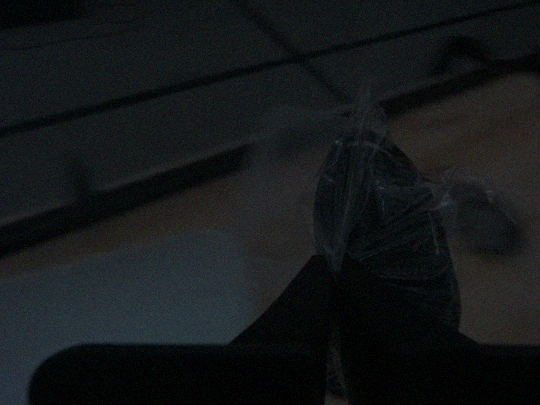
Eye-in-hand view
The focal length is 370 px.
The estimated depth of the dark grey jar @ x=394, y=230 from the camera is 4.4 inches.
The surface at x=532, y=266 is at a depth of 13.8 inches.
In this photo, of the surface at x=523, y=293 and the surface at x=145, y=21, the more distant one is the surface at x=145, y=21.
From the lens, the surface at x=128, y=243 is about 13.5 inches away.
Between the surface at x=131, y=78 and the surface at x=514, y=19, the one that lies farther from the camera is the surface at x=514, y=19.
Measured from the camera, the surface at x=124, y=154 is 66.1 inches away.
